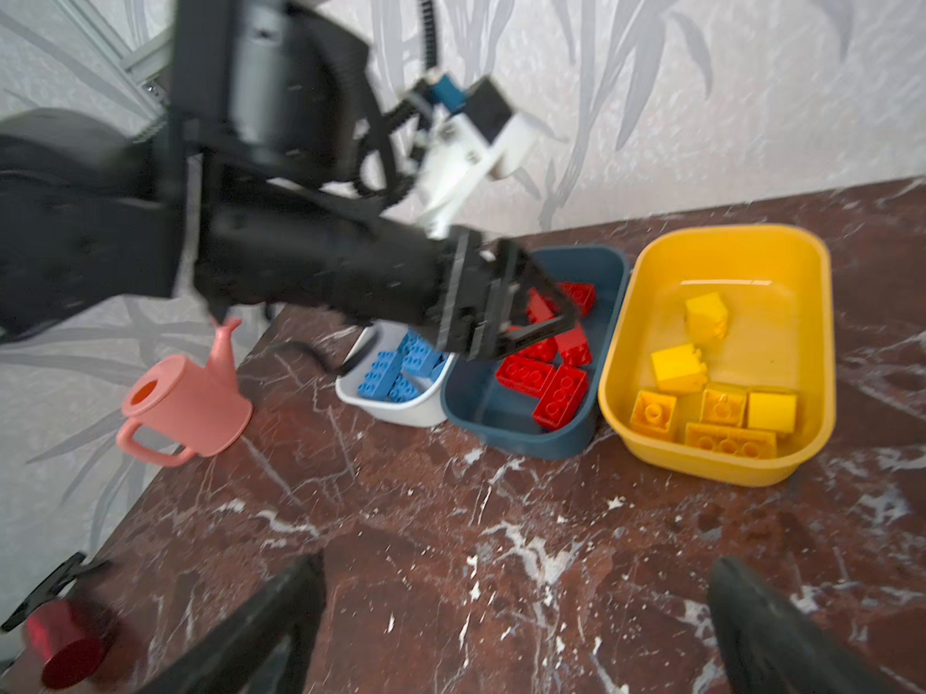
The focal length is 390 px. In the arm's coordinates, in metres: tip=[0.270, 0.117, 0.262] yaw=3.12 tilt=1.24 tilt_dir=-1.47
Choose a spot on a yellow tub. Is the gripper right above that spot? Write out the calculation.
Yellow tub: pixel (765, 264)
Going straight down, the gripper lands at: (641, 684)
Error right in the picture ≈ 0.199 m
Error up in the picture ≈ 0.314 m
Picture right, in the arm's axes = (cos(yaw), sin(yaw)) = (cos(3.12), sin(3.12)) = (-1.000, 0.022)
Picture up, in the arm's axes = (-sin(yaw), cos(yaw)) = (-0.022, -1.000)
Move = error right · picture right + error up · picture up = 0.199 · (-1.000, 0.022) + 0.314 · (-0.022, -1.000) = (-0.206, -0.310) m
New position = tip + move = (0.270, 0.117) + (-0.206, -0.310) = (0.064, -0.193) m
Distance to move = √((-0.206)² + (-0.310)²) = 0.372 m
Lined up (within 0.02 m)? 0.372 ≥ 0.02, so no
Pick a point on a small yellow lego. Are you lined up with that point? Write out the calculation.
Small yellow lego: pixel (677, 365)
Going straight down, the gripper lands at: (641, 684)
Error right in the picture ≈ 0.083 m
Error up in the picture ≈ 0.215 m
Picture right, in the arm's axes = (cos(yaw), sin(yaw)) = (cos(3.12), sin(3.12)) = (-1.000, 0.022)
Picture up, in the arm's axes = (-sin(yaw), cos(yaw)) = (-0.022, -1.000)
Move = error right · picture right + error up · picture up = 0.083 · (-1.000, 0.022) + 0.215 · (-0.022, -1.000) = (-0.088, -0.213) m
New position = tip + move = (0.270, 0.117) + (-0.088, -0.213) = (0.182, -0.096) m
Distance to move = √((-0.088)² + (-0.213)²) = 0.230 m
Lined up (within 0.02 m)? 0.230 ≥ 0.02, so no
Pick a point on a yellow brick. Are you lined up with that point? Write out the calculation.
Yellow brick: pixel (770, 406)
Going straight down, the gripper lands at: (641, 684)
Error right in the picture ≈ 0.143 m
Error up in the picture ≈ 0.162 m
Picture right, in the arm's axes = (cos(yaw), sin(yaw)) = (cos(3.12), sin(3.12)) = (-1.000, 0.022)
Picture up, in the arm's axes = (-sin(yaw), cos(yaw)) = (-0.022, -1.000)
Move = error right · picture right + error up · picture up = 0.143 · (-1.000, 0.022) + 0.162 · (-0.022, -1.000) = (-0.147, -0.159) m
New position = tip + move = (0.270, 0.117) + (-0.147, -0.159) = (0.123, -0.042) m
Distance to move = √((-0.147)² + (-0.159)²) = 0.217 m
Lined up (within 0.02 m)? 0.217 ≥ 0.02, so no
